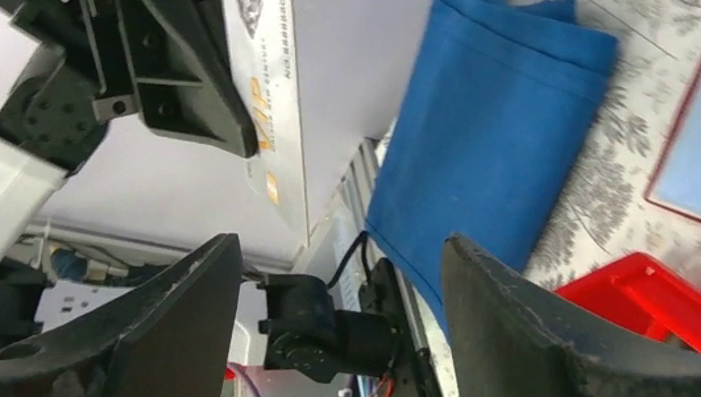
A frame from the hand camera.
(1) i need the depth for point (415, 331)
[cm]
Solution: 57.0 centimetres
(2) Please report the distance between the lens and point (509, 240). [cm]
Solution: 44.1 centimetres
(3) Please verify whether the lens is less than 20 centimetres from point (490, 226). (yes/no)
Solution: no
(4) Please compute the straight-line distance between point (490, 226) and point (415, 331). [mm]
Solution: 164 millimetres
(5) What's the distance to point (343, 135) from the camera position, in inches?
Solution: 30.9 inches
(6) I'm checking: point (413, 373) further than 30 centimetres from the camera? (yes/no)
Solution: yes
